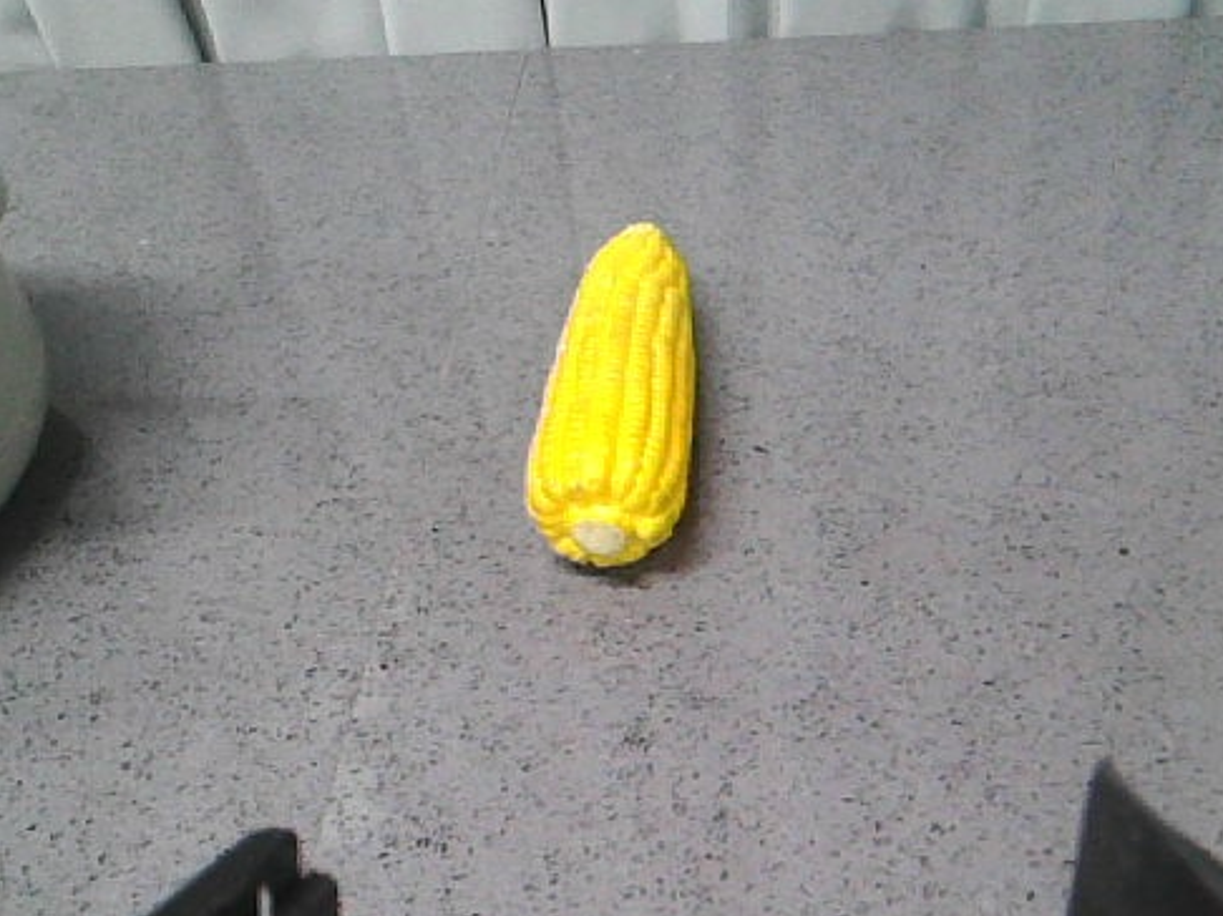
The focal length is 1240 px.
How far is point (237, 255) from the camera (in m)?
0.561
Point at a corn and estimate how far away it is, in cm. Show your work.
Location: (610, 454)
Edge pixels: (547, 388), (693, 400)
Span in the image = √((693 − 547)² + (400 − 388)²) = 146 px
True span ≈ 4.9 cm
Distance from the camera = focal length × true span ÷ span in the image = 1240 × 4.9 ÷ 146 = 41.6 cm
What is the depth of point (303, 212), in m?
0.586
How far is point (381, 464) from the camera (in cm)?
45.0
